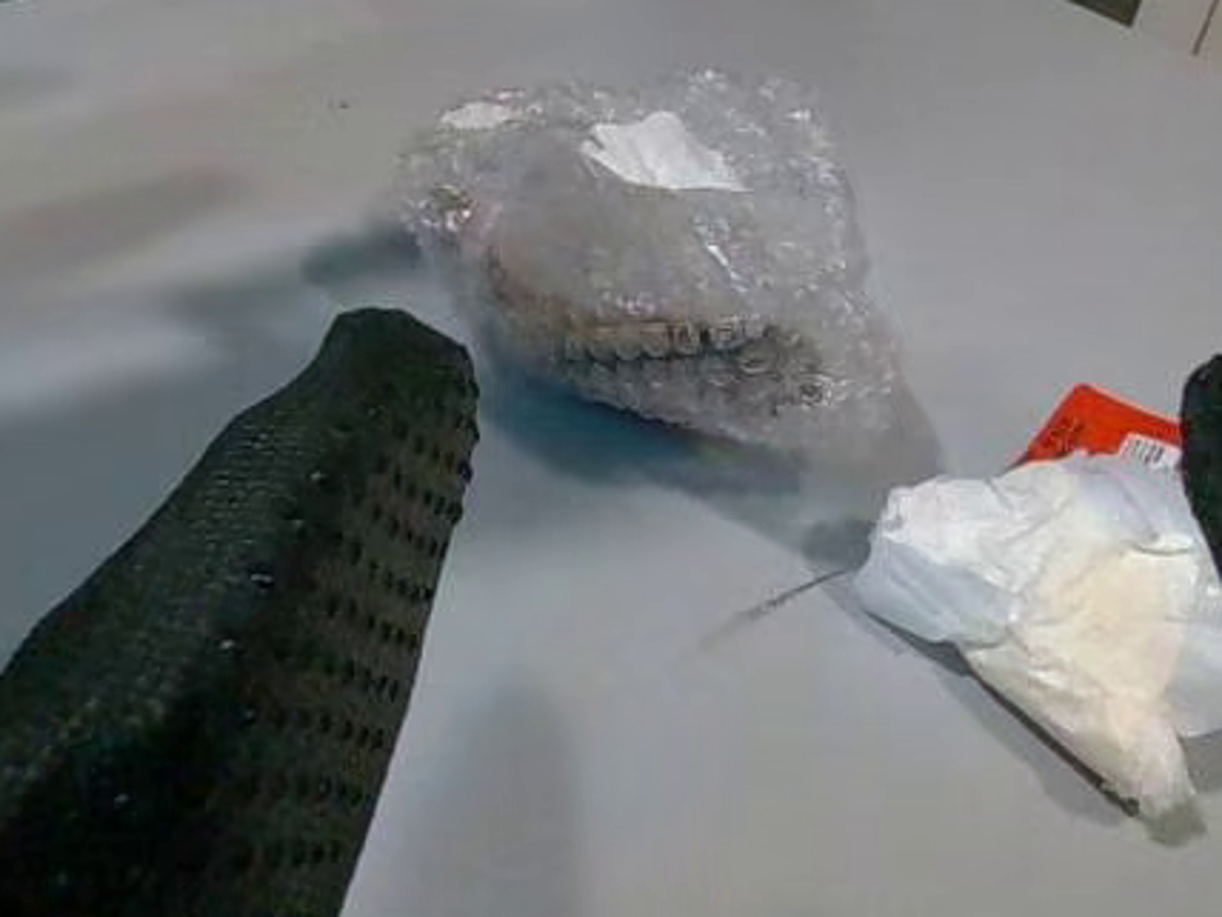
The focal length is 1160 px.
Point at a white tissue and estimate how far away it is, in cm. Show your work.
Pixel: (1069, 575)
Endpoints: (1006, 694), (1169, 473)
Span in pixels = sqrt((1169 - 1006)^2 + (694 - 473)^2) = 275 px
True span: about 4.9 cm
Distance from the camera = focal length * true span / span in pixels = 1160 * 4.9 / 275 = 20.7 cm
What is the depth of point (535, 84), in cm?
38.8
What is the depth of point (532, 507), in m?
0.223
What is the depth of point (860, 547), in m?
0.230
